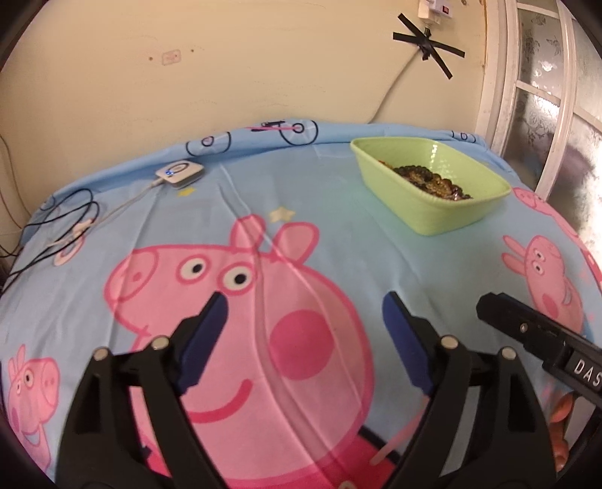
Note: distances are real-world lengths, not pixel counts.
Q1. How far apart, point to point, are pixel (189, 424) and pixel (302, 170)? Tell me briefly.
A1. Around 0.316 m.

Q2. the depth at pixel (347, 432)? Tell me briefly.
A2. Looks like 0.094 m.

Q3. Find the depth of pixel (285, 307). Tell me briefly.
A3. Close to 0.160 m.

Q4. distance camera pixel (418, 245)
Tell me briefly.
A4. Maybe 0.203 m.

